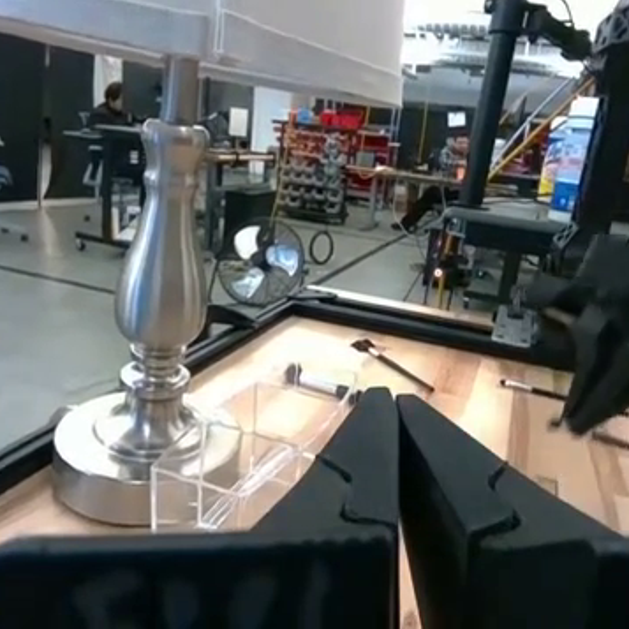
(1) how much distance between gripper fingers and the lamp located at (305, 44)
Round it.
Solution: 19 centimetres in a straight line.
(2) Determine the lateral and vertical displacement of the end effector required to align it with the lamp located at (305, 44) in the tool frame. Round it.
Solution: The gripper should go 3 centimetres to the left and 8 centimetres up.
